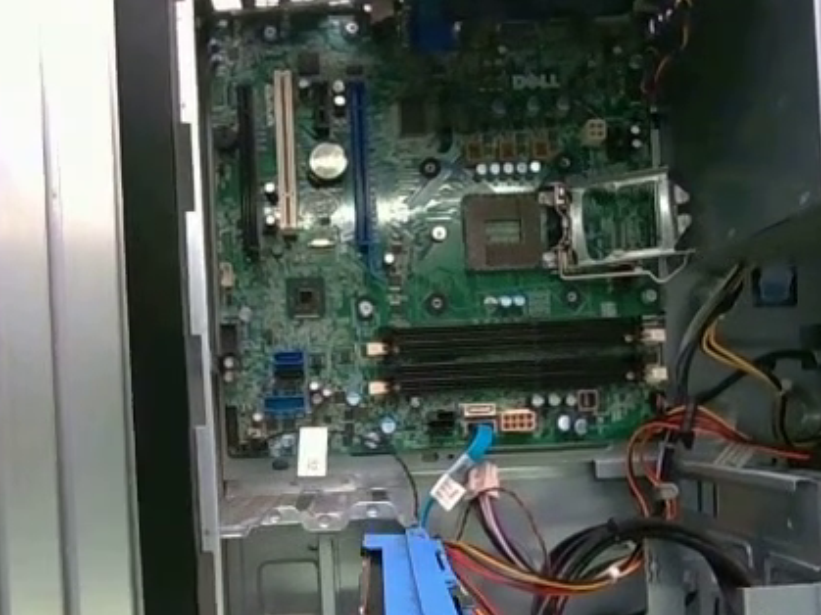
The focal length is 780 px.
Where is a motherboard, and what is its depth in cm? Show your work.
Position in the image: (445, 222)
Edge pixels: (216, 237), (676, 223)
Size in pixels = sqrt((676 - 216)^2 + (237 - 223)^2) = 460 px
Real size ≈ 24.6 cm
Depth = focal length * real size / size in pixels = 780 * 24.6 / 460 = 41.7 cm
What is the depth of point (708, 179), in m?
0.383
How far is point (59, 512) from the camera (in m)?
0.442
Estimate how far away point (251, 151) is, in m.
0.418
